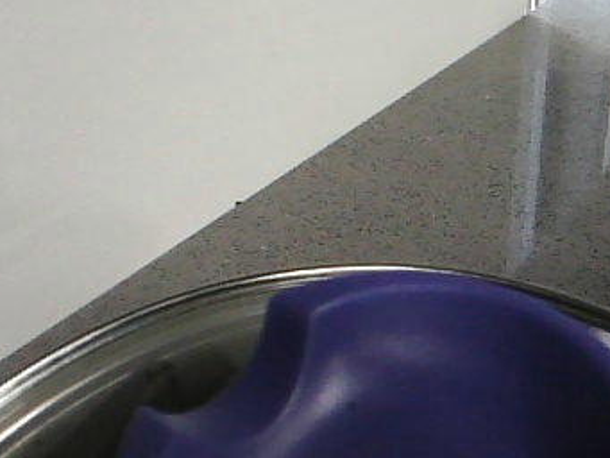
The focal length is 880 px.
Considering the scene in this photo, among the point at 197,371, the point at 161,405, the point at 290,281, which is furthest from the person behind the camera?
the point at 290,281

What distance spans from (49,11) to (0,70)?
0.030 meters

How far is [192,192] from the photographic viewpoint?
1.513ft

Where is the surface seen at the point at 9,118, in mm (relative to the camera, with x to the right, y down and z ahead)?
(-115, -44, 362)

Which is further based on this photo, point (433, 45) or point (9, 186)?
point (433, 45)

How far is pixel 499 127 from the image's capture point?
0.554m

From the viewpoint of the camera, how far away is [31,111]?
36.9cm

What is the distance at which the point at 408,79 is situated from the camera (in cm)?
59.6

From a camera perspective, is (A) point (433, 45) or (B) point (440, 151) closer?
(B) point (440, 151)

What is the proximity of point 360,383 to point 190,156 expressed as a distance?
355mm

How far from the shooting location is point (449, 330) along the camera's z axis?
110 millimetres

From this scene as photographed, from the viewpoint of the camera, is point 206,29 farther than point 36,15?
Yes

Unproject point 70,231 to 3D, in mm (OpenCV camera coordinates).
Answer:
(-103, 1, 408)

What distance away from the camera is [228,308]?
192 millimetres

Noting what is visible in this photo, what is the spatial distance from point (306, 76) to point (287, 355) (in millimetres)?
410

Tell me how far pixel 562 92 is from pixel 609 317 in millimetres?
432

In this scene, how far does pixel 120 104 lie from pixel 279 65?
10.9cm

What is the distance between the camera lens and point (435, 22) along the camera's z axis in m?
0.597

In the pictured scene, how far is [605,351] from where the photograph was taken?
0.336 feet

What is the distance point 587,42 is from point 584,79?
6.9 cm

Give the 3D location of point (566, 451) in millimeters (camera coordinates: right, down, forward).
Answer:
(29, 25, 97)

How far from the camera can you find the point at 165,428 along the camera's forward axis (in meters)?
0.101

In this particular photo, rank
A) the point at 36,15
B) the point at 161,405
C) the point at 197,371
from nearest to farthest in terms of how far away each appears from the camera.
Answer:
the point at 161,405, the point at 197,371, the point at 36,15
